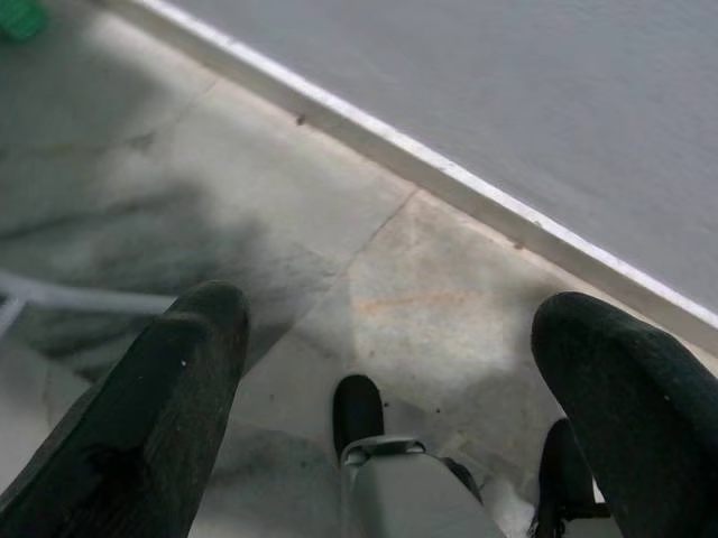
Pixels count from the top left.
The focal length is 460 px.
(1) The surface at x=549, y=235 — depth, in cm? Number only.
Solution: 63
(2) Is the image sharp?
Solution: No, it looks soft and somewhat blurry.
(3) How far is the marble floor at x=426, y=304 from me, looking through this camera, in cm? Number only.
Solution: 68
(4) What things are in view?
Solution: Gripper fingers, floor, grey surface, dark shoes, green object
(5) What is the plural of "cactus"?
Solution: Cacti or cactuses
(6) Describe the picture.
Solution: Two dark gripper fingers point over a pale stone-like floor beside a grey surface with a light edge, with dark shoes visible at the bottom.
